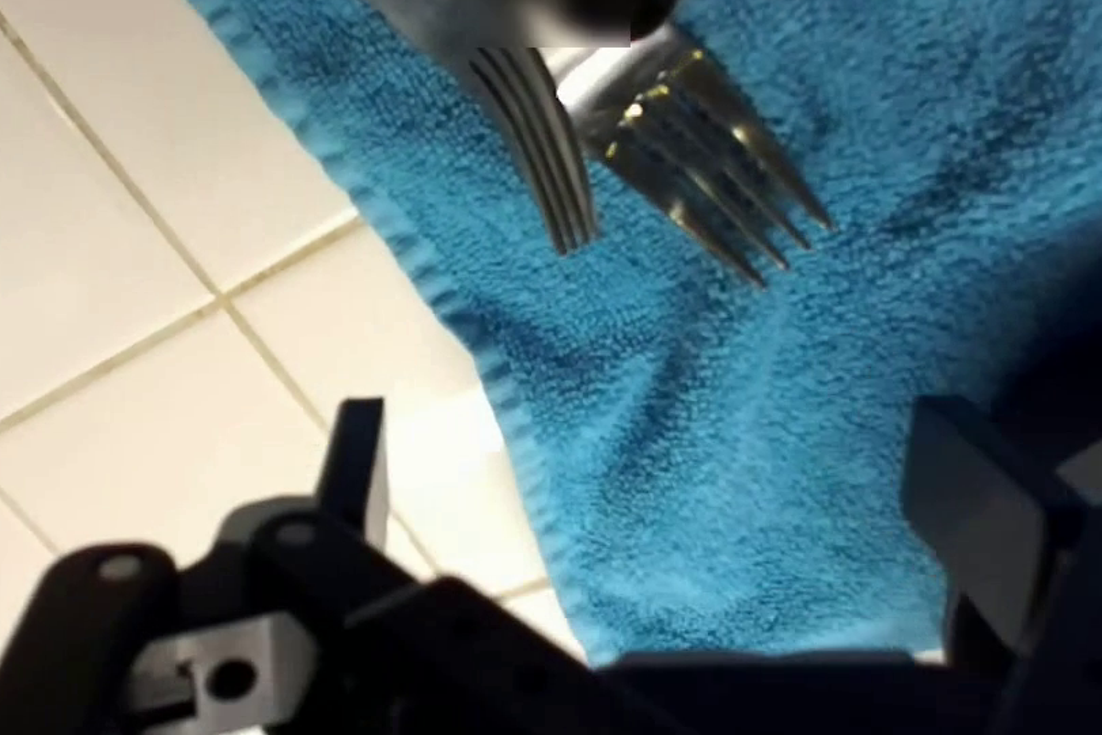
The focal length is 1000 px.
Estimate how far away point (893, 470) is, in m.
0.215
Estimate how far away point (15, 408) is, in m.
0.280
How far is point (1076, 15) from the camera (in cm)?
16.8
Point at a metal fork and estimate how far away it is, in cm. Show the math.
Position in the image: (671, 128)
Opposite edges: (605, 48), (783, 268)
Span in the image = √((783 − 605)² + (268 − 48)²) = 283 px
Physical span ≈ 5.6 cm
Depth = focal length × physical span ÷ span in the image = 1000 × 5.6 ÷ 283 = 19.8 cm
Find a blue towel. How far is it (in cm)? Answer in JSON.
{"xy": [1004, 2], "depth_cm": 17.0}
